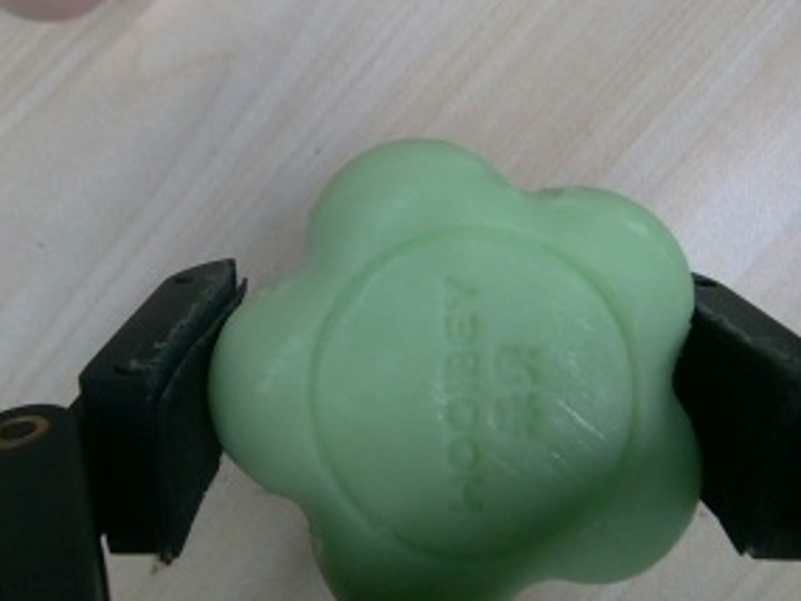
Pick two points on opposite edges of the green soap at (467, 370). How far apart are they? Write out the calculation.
Real size ≈ 5.8 cm
Opposite edges: (212, 370), (670, 370)
Size in pixels = 670 - 212 = 458 px
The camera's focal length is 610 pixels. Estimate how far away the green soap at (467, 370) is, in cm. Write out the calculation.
Depth = focal length × real size / size in pixels = 610 × 5.8 / 458 = 7.7 cm
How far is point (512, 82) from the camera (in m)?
0.148
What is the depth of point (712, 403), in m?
0.079
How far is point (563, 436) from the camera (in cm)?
7.2
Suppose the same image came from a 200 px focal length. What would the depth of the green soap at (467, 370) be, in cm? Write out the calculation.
Depth = focal length × real size / size in pixels = 200 × 5.8 / 458 = 2.5 cm
